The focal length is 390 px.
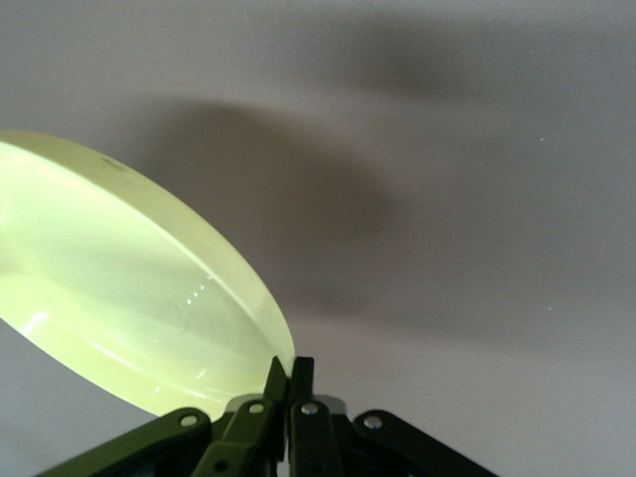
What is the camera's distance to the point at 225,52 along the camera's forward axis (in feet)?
0.753

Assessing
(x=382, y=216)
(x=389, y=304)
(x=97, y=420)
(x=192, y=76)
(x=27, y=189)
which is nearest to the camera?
(x=27, y=189)

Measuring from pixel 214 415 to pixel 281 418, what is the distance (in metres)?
0.095

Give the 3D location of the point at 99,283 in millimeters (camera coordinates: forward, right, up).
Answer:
(175, -101, -20)

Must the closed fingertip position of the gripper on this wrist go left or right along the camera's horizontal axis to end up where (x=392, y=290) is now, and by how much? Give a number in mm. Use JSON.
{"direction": "right", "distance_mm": 67}

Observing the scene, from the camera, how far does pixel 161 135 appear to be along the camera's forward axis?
264 mm

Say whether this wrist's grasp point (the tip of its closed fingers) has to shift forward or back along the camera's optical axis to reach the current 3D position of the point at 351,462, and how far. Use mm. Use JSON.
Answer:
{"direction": "back", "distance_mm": 56}

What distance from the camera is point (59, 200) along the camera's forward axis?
0.463ft

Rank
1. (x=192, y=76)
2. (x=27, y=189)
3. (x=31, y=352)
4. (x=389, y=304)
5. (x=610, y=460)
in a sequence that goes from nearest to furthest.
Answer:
(x=27, y=189) < (x=192, y=76) < (x=389, y=304) < (x=610, y=460) < (x=31, y=352)

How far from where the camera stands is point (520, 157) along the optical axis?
0.235m

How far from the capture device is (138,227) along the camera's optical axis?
0.138 meters

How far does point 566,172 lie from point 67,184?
26.2 cm

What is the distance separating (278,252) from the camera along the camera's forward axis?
0.981ft

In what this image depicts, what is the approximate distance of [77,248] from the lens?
0.161 m

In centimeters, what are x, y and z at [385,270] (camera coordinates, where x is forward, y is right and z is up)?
(29.2, 4.9, -2.3)

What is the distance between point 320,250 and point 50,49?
222 mm

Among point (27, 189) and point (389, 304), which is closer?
point (27, 189)

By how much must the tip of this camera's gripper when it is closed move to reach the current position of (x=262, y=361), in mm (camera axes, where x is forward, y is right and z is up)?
(9, -15, 5)

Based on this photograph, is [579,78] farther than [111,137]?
No

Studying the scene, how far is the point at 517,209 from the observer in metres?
0.252

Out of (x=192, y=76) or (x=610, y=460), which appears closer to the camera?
(x=192, y=76)

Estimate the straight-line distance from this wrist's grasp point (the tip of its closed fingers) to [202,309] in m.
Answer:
0.050

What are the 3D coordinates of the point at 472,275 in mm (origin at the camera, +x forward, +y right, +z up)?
(284, 112, -26)

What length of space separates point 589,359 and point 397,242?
0.191 meters

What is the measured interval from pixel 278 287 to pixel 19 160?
0.694 ft

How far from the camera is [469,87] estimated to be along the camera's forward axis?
0.219 metres

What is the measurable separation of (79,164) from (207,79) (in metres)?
0.156
